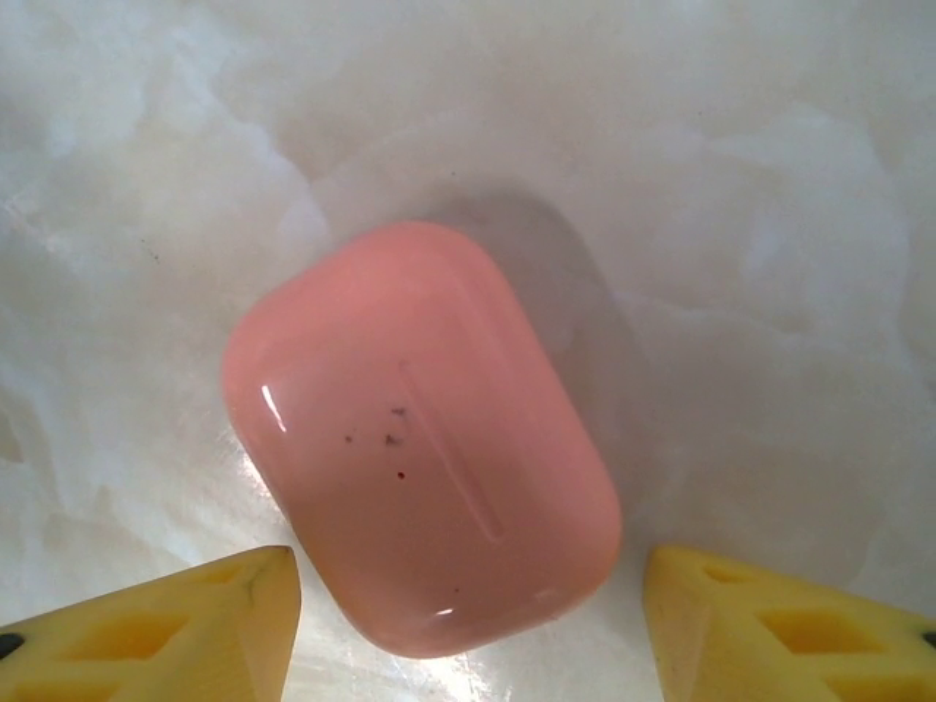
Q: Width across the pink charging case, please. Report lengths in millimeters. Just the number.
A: 41
